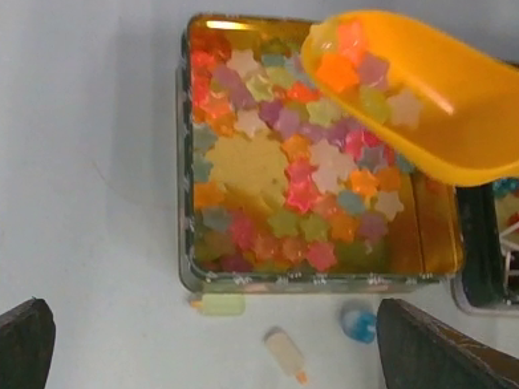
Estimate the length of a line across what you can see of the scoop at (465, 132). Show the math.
Actual size ≈ 6.3 cm
Edges: (442, 181), (501, 62)
Size in the image = √((501 − 442)² + (181 − 62)²) = 133 px
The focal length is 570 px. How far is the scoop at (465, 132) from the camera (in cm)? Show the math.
Distance from the camera = focal length × actual size / size in the image = 570 × 6.3 / 133 = 27.0 cm
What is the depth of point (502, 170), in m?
0.246
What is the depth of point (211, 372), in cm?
35.4
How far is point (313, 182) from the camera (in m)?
0.389
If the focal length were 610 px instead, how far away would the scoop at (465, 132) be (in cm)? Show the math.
Distance from the camera = focal length × actual size / size in the image = 610 × 6.3 / 133 = 28.9 cm
